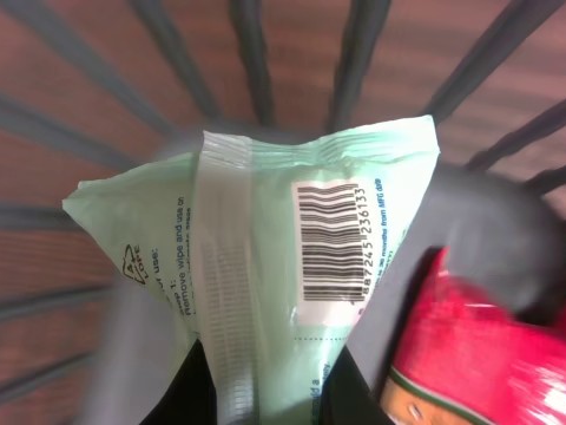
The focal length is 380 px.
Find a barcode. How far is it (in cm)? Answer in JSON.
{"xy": [334, 237], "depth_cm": 6.7}
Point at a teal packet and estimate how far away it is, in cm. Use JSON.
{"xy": [255, 228], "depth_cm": 6.6}
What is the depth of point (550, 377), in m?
0.153
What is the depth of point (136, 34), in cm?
13.4
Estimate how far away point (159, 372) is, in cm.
21.7
